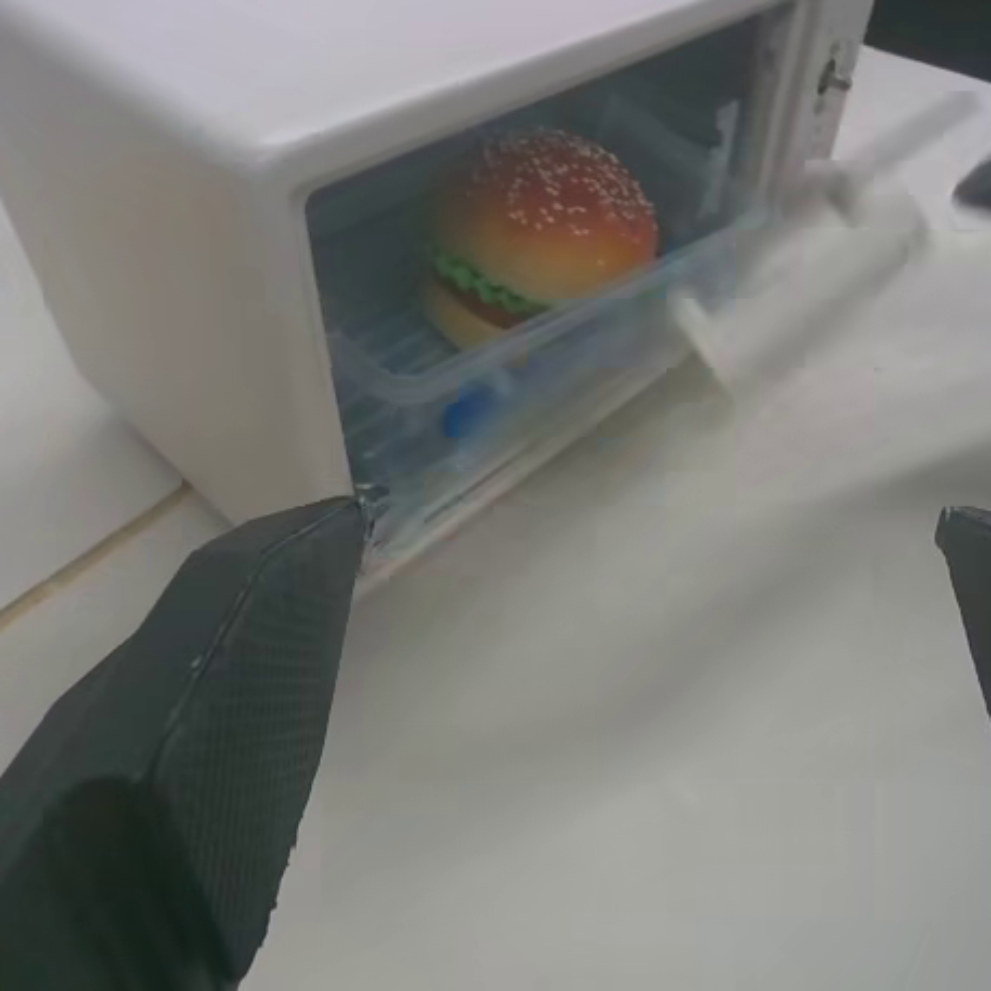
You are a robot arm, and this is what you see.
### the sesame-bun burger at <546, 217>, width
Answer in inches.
approx. 3.2 in

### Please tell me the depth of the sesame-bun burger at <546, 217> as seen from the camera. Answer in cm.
approx. 29.7 cm

